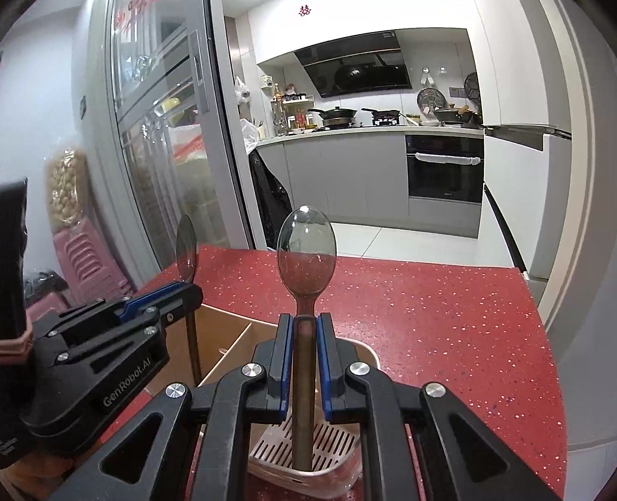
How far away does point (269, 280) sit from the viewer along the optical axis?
445 mm

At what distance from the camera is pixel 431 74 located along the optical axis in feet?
5.059

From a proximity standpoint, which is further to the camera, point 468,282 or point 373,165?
point 373,165

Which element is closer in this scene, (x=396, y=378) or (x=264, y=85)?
(x=396, y=378)

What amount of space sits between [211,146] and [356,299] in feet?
1.459

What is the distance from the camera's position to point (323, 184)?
206.9 centimetres

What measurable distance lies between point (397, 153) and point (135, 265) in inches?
69.57

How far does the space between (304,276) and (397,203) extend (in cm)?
183.1

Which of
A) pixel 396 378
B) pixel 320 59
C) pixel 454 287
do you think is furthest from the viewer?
pixel 320 59

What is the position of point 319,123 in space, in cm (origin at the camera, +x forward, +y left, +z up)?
(220.6, -11.5, 123.9)

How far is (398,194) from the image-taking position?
1.758 m

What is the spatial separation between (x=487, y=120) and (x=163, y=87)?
3.961ft

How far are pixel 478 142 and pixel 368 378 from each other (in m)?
1.805

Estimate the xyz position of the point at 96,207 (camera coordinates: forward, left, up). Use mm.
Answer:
(1053, 1237, 267)

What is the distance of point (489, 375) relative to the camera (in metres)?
0.195

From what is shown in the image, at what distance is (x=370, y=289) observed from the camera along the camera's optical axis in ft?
1.243

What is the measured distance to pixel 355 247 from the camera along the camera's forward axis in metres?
1.738

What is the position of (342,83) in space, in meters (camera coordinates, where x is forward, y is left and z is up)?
(1.949, -0.323, 1.570)

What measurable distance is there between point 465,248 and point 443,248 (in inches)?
6.98

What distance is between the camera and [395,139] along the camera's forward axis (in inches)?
61.86

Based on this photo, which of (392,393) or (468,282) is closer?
(392,393)

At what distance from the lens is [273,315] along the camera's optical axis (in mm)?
357

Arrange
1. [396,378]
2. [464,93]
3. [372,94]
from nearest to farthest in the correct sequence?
[396,378]
[464,93]
[372,94]
